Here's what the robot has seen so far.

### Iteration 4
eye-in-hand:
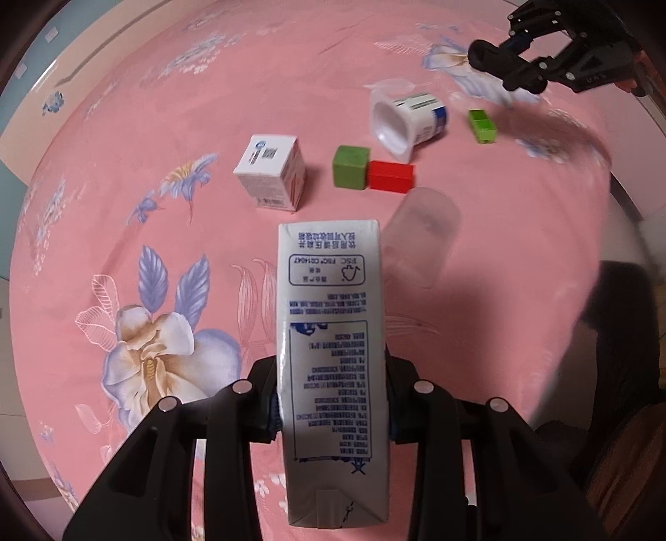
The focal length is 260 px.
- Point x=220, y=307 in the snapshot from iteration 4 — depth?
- 19.8 centimeters or so.
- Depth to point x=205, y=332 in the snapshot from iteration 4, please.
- 19.3 centimeters.

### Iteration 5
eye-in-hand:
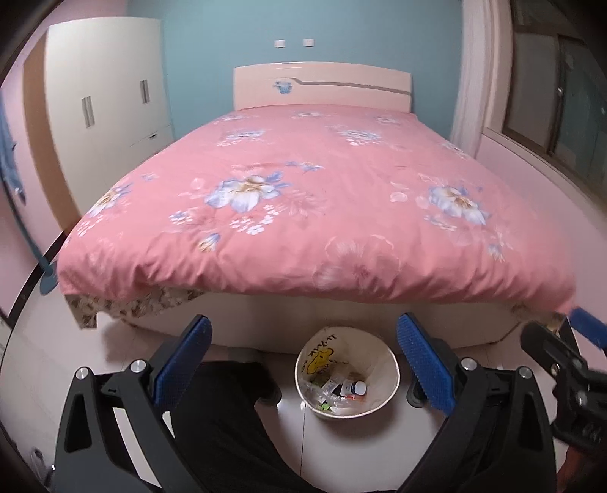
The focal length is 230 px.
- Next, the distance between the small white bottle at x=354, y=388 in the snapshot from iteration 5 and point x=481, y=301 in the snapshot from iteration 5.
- Close to 46.3 centimeters.
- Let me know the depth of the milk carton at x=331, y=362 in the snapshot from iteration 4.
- Looks like 7.8 centimeters.
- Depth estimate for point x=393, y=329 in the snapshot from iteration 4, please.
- The camera is 17.5 centimeters from point x=393, y=329 in the snapshot from iteration 4.
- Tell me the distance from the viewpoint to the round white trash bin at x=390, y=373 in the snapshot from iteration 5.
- Looks like 50.1 centimeters.
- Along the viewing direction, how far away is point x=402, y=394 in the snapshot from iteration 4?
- Somewhere near 7.6 centimeters.
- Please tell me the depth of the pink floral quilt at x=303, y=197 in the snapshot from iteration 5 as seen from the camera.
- 55.9 centimeters.
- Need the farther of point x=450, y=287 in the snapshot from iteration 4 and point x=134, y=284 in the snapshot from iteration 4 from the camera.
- I'd go with point x=134, y=284 in the snapshot from iteration 4.
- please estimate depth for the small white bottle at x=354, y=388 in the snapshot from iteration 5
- About 63.1 centimeters.
